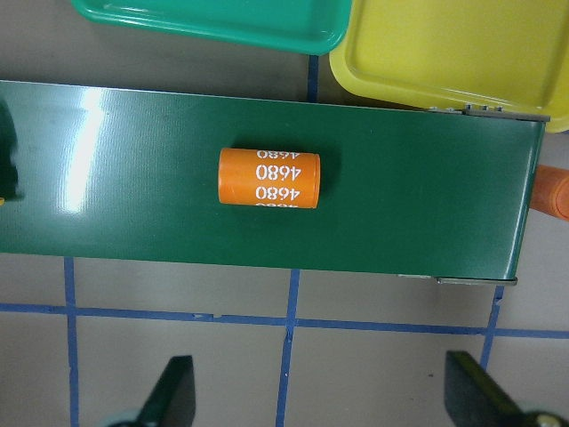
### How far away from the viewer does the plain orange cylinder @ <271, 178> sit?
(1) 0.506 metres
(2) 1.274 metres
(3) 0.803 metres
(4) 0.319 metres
4

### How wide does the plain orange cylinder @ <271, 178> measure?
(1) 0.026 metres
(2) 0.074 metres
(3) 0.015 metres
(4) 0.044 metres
4

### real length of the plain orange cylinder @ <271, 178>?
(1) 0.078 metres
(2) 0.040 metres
1

